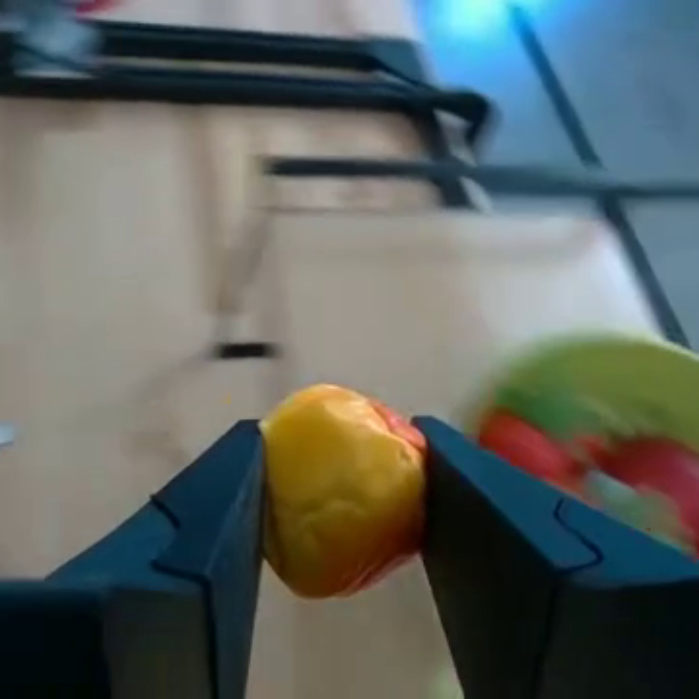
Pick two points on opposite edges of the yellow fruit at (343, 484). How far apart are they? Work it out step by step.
Real size ~ 3.1 cm
Opposite edges: (341, 386), (347, 592)
Size in the image = sqrt((347 - 341)**2 + (592 - 386)**2) = 206 px
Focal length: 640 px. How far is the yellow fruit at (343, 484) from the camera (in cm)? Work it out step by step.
Distance from the camera = focal length * real size / size in the image = 640 * 3.1 / 206 = 9.6 cm
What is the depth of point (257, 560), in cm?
8.9
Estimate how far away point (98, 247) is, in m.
0.44
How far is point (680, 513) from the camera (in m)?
0.20
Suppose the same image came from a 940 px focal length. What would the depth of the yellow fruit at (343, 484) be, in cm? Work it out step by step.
Distance from the camera = focal length * real size / size in the image = 940 * 3.1 / 206 = 14.1 cm
